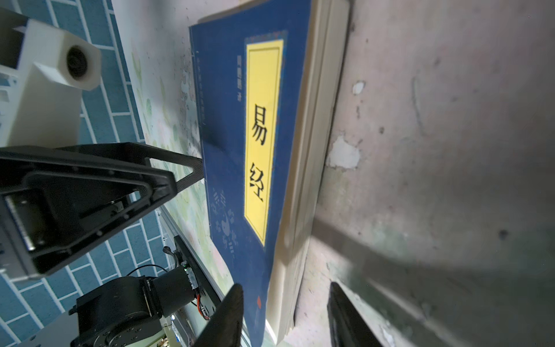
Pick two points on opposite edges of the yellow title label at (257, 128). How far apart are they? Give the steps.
Real size ≈ 9.1 cm
Edges: (250, 224), (265, 41)
Size in pixels = √((265 - 250)² + (224 - 41)²) = 184 px
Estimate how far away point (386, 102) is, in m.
0.067
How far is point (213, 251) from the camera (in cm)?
26.3
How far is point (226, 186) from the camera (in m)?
0.145
